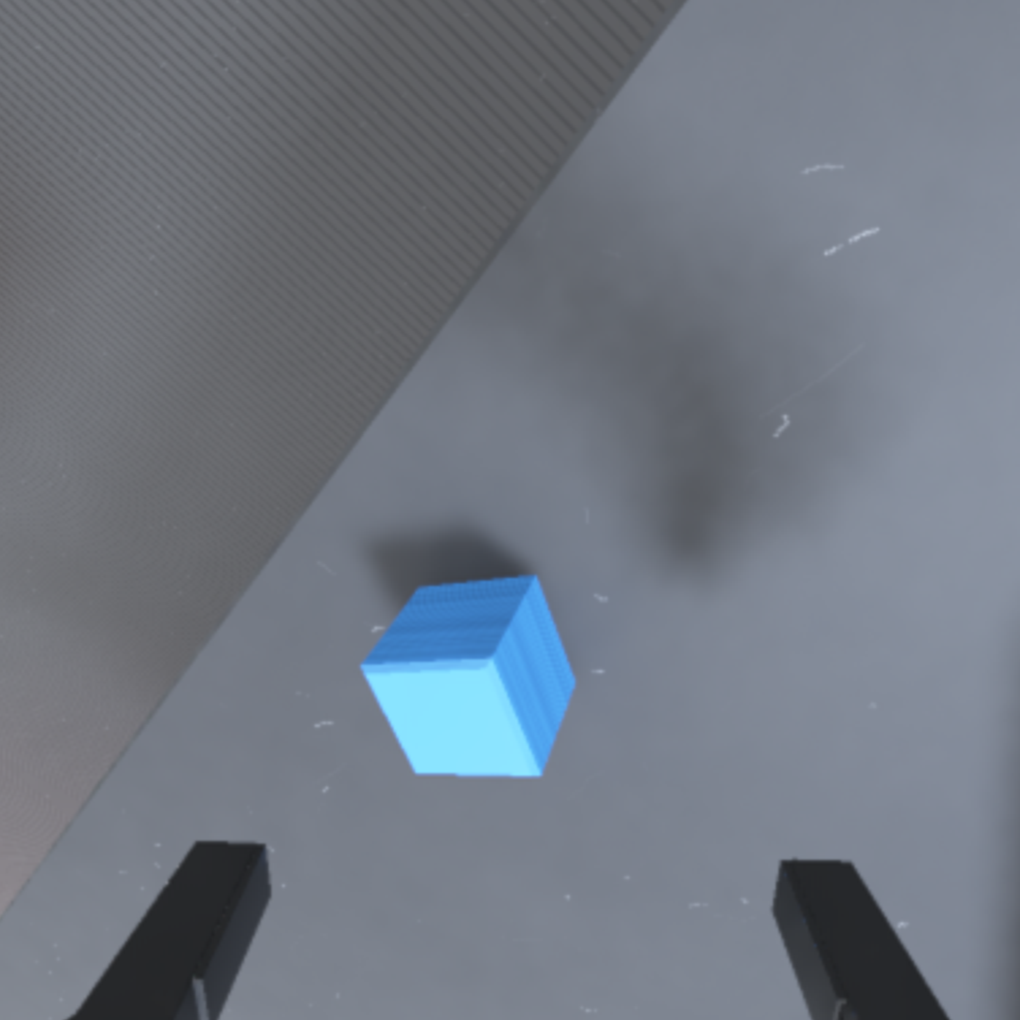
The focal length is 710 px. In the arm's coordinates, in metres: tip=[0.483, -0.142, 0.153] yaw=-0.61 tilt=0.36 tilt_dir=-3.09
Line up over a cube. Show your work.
Cube: at (473, 676)
Going straight down, the gripper lands at: (614, 609)
Gap right in the picture ≈ -0.022 m
Gap up in the picture ≈ 0.002 m
Picture right, in the arm's axes = (cos(yaw), sin(yaw)) = (cos(-0.61), sin(-0.61)) = (0.820, -0.573)
Picture up, in the arm's axes = (-sin(yaw), cos(yaw)) = (0.573, 0.820)
Move = gap right × picture right + gap up × picture up = -0.022 × (0.820, -0.573) + 0.002 × (0.573, 0.820) = (-0.017, 0.014) m
New position = tip + move = (0.483, -0.142) + (-0.017, 0.014) = (0.466, -0.128) m
Distance to move = √((-0.017)² + 0.014²) = 0.022 m
Already lined up (within 0.02 m)? 0.022 ≥ 0.02, so no
